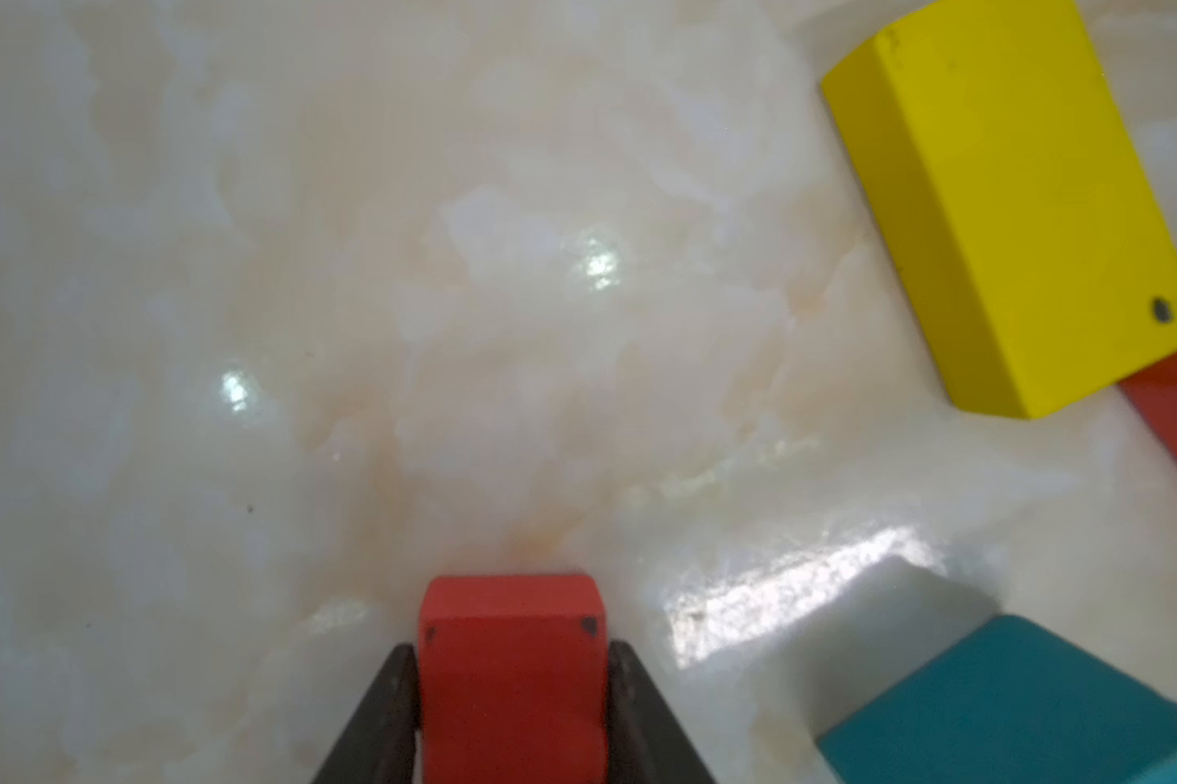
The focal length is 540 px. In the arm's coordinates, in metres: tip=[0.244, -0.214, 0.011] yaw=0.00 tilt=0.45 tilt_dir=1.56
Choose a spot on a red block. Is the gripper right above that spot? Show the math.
Red block: pixel (513, 753)
Spot straight below the gripper: (513, 676)
Gap right in the image ≈ 0.000 m
Gap up in the image ≈ -0.002 m
Image right, in the arm's axes = (cos(yaw), sin(yaw)) = (cos(0.00), sin(0.00)) = (1.000, 0.000)
Image up, in the arm's axes = (-sin(yaw), cos(yaw)) = (0.000, 1.000)
Move = gap right × image right + gap up × image up = 0.000 × (1.000, 0.000) + (-0.002) × (0.000, 1.000) = (0.000, -0.002) m
Goal = tip + move = (0.244, -0.214) + (0.000, -0.002) = (0.244, -0.216) m
Length of the move = √(0.000² + (-0.002)²) = 0.002 m
Lined up (within 0.02 m)? 0.002 < 0.02, so yes
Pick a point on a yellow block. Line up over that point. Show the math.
Yellow block: pixel (1011, 183)
Spot straight below the gripper: (513, 676)
Gap right in the image ≈ 0.072 m
Gap up in the image ≈ 0.075 m
Image right, in the arm's axes = (cos(yaw), sin(yaw)) = (cos(0.00), sin(0.00)) = (1.000, 0.000)
Image up, in the arm's axes = (-sin(yaw), cos(yaw)) = (0.000, 1.000)
Move = gap right × image right + gap up × image up = 0.072 × (1.000, 0.000) + 0.075 × (0.000, 1.000) = (0.072, 0.075) m
Goal = tip + move = (0.244, -0.214) + (0.072, 0.075) = (0.316, -0.139) m
Length of the move = √(0.072² + 0.075²) = 0.104 m
Lined up to begin with (within 0.02 m)? 0.104 ≥ 0.02, so no
